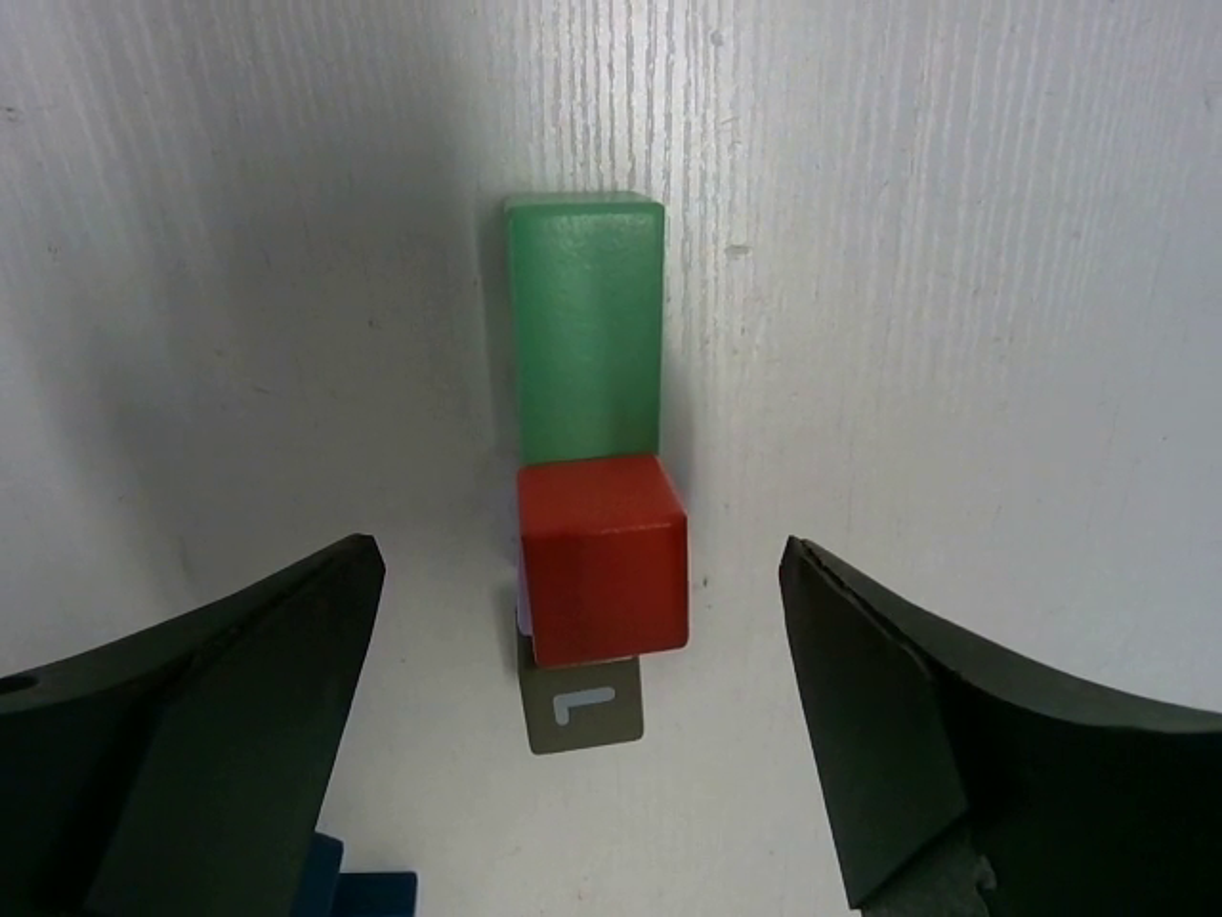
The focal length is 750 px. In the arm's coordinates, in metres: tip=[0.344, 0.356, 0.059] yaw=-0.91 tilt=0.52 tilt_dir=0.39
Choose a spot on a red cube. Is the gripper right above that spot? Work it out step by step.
Red cube: pixel (604, 520)
Spot straight below the gripper: (579, 553)
Offset right in the picture ≈ 0.003 m
Offset up in the picture ≈ 0.013 m
Picture right, in the arm's axes = (cos(yaw), sin(yaw)) = (cos(-0.91), sin(-0.91)) = (0.614, -0.790)
Picture up, in the arm's axes = (-sin(yaw), cos(yaw)) = (0.790, 0.614)
Move = offset right * picture right + offset up * picture up = 0.003 * (0.614, -0.790) + 0.013 * (0.790, 0.614) = (0.012, 0.006) m
New position = tip + move = (0.344, 0.356) + (0.012, 0.006) = (0.356, 0.362) m
Length of the move = sqrt(0.012^2 + 0.006^2) = 0.013 m
Lined up (within 0.02 m)? 0.013 < 0.02, so yes
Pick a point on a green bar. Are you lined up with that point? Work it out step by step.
Green bar: pixel (583, 249)
Spot straight below the gripper: (579, 553)
Offset right in the picture ≈ 0.003 m
Offset up in the picture ≈ 0.057 m
Picture right, in the arm's axes = (cos(yaw), sin(yaw)) = (cos(-0.91), sin(-0.91)) = (0.614, -0.790)
Picture up, in the arm's axes = (-sin(yaw), cos(yaw)) = (0.790, 0.614)
Move = offset right * picture right + offset up * picture up = 0.003 * (0.614, -0.790) + 0.057 * (0.790, 0.614) = (0.047, 0.033) m
New position = tip + move = (0.344, 0.356) + (0.047, 0.033) = (0.391, 0.389) m
Length of the move = sqrt(0.047^2 + 0.033^2) = 0.057 m
Lined up (within 0.02 m)? 0.057 >= 0.02, so no
